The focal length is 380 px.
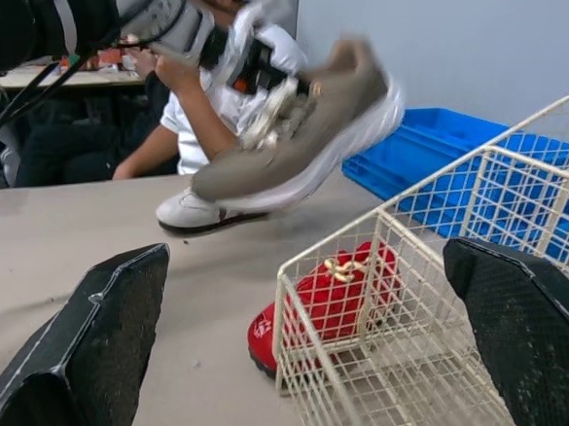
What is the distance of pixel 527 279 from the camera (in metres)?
0.071

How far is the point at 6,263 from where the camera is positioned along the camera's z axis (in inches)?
15.59

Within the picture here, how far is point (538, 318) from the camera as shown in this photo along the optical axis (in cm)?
6.8

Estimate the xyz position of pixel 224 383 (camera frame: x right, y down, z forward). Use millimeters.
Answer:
(-46, 129, 284)

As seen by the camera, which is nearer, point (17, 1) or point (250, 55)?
point (17, 1)

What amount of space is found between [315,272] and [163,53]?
0.790 ft

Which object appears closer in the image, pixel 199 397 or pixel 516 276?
pixel 516 276

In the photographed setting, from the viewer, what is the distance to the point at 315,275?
0.936 ft

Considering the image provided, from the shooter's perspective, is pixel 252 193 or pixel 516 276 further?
pixel 252 193

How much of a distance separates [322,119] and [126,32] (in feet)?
0.567

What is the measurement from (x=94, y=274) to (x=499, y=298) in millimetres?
82

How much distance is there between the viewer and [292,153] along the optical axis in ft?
1.062

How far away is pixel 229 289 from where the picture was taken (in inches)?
15.11

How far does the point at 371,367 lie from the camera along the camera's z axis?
292mm

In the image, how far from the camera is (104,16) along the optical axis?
0.275 metres

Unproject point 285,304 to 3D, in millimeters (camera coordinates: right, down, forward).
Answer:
(0, 58, 241)

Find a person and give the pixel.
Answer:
(199,86)

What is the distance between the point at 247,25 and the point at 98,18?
0.142 m
